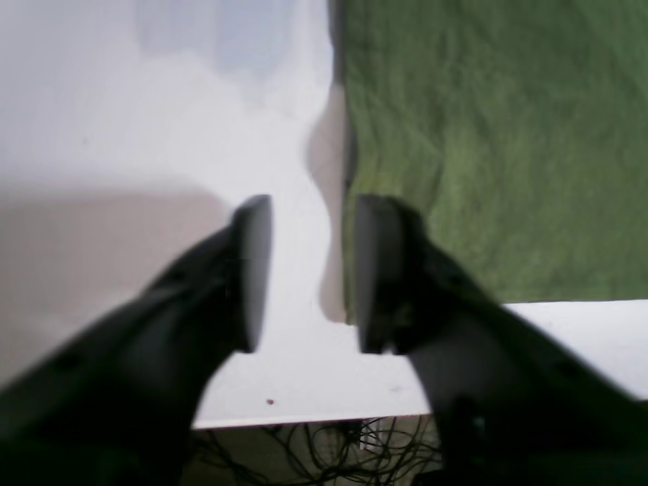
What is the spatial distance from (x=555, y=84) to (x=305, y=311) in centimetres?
15.6

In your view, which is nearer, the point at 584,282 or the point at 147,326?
the point at 147,326

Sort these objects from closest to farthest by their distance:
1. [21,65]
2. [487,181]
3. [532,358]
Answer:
[532,358], [21,65], [487,181]

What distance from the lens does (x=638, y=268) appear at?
187mm

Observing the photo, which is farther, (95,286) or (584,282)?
(584,282)

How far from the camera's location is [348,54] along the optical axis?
15.2 centimetres

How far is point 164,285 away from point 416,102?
12.9 cm

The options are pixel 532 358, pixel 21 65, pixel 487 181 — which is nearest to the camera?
pixel 532 358

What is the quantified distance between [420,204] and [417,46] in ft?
0.22

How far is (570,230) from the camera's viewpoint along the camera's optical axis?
178 mm

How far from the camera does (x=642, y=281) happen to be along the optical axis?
0.616ft

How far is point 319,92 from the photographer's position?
150 mm

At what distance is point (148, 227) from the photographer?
0.14 m

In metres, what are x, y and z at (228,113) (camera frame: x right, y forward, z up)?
(-0.038, 0.144, 0.051)

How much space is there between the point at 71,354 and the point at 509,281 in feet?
0.56

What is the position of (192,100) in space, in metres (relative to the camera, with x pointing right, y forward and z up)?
(-0.051, 0.141, 0.055)

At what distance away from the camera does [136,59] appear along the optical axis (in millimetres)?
137

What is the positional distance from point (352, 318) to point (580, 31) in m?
0.17

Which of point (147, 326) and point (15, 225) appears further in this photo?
point (15, 225)

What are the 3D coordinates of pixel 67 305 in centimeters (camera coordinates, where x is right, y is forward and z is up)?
(-9.7, 13.7, -2.4)

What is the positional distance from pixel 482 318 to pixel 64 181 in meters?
0.15

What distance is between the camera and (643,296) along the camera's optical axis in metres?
0.19

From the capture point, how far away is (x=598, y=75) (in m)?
0.18
